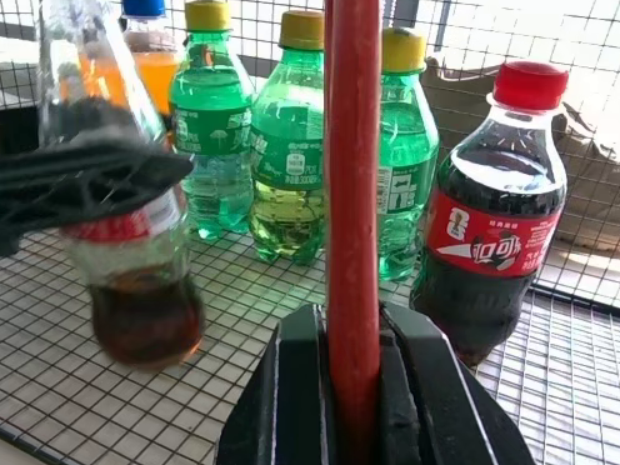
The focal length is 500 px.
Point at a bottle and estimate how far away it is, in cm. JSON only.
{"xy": [496, 198], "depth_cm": 21.7}
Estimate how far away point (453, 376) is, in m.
0.07
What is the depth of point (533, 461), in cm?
6.1
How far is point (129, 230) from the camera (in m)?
0.20
